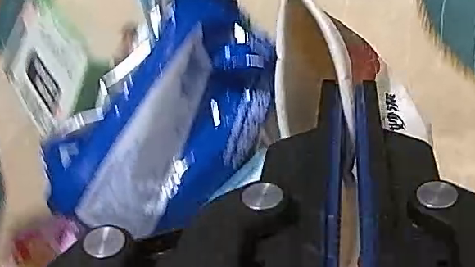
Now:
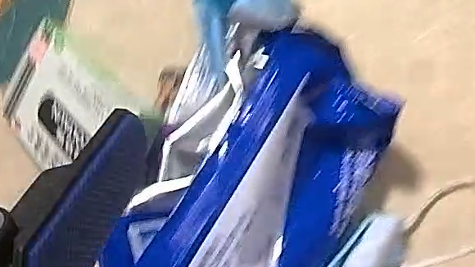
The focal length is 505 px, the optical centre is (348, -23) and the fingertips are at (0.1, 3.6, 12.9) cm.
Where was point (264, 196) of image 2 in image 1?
[160, 126]
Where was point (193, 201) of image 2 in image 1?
[102, 128]
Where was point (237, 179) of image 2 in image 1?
[135, 110]
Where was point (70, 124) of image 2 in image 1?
[47, 76]
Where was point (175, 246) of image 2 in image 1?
[87, 164]
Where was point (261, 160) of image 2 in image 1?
[156, 96]
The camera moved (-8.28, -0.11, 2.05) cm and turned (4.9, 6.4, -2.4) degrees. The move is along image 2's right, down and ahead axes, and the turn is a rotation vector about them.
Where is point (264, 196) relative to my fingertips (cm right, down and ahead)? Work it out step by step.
Match in image 1: (160, 126)
Lens distortion: too large to triangulate
Estimated depth ≈ 17.9 cm
Right of the camera ≈ -3.2 cm
Down from the camera ≈ 8.4 cm
Offset = (right, down, depth) − fingertips = (-3.2, 8.4, 17.9) − (0.1, 3.6, 12.9) = (-3.3, 4.8, 5.0) cm
Between the fingers? no
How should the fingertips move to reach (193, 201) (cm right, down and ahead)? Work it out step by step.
Match in image 1: (102, 128)
Lens distortion: too large to triangulate
Estimated depth ≈ 16.9 cm
Right of the camera ≈ -5.8 cm
Down from the camera ≈ 8.3 cm
Offset = (right, down, depth) − fingertips = (-5.8, 8.3, 16.9) − (0.1, 3.6, 12.9) = (-5.9, 4.7, 4.0) cm
Between the fingers? no
